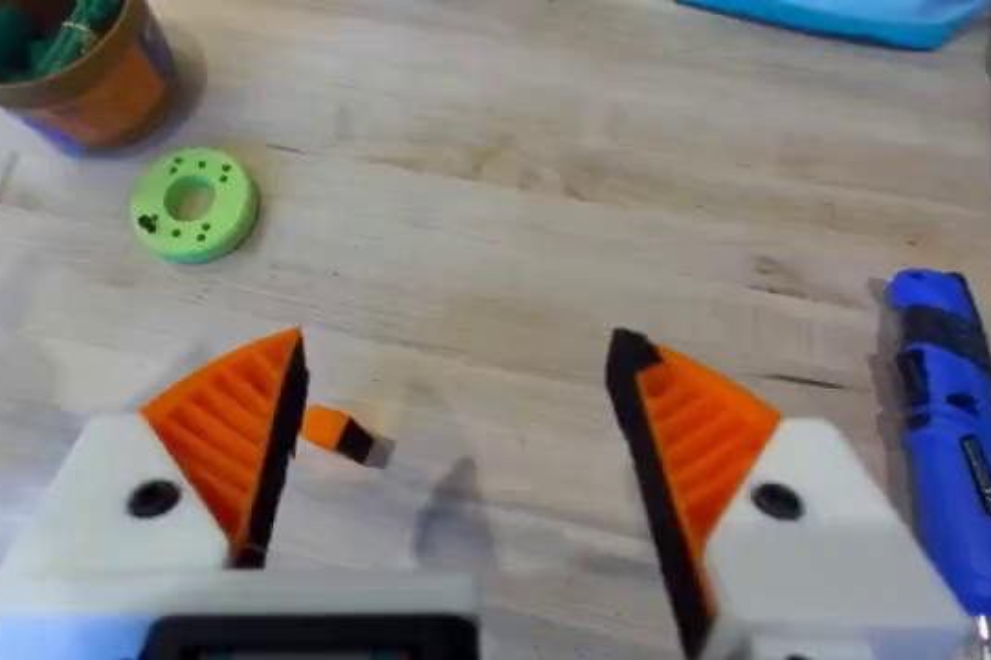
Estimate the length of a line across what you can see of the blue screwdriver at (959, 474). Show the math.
Actual size ≈ 20.1 cm
Opposite edges: (922, 270), (985, 616)
Size in pixels = √((985 − 922)² + (616 − 270)²) = 352 px
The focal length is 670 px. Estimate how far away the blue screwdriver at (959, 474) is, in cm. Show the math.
Distance from the camera = focal length × actual size / size in pixels = 670 × 20.1 / 352 = 38.3 cm
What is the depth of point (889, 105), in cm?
49.9
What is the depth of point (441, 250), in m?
0.48
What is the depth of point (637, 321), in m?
0.46
